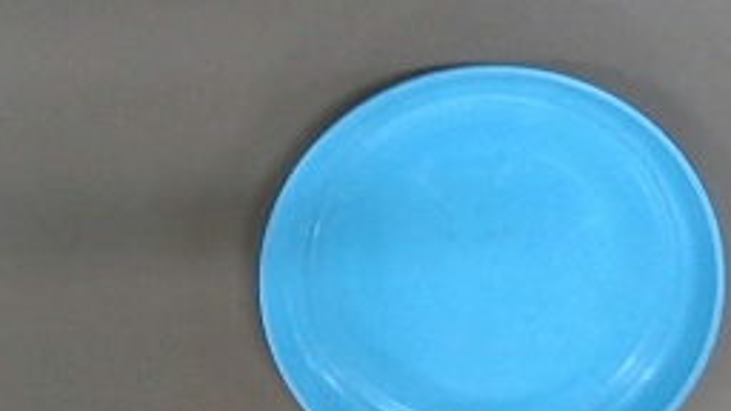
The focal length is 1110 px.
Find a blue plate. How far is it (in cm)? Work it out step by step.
Pixel: (492, 255)
Edges: (261, 279), (723, 279)
Size in pixels = 723 - 261 = 462 px
True size ~ 19.6 cm
Depth = focal length * true size / size in pixels = 1110 * 19.6 / 462 = 47.1 cm
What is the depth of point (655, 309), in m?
0.483
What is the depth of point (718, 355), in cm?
49.9
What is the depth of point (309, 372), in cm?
49.2
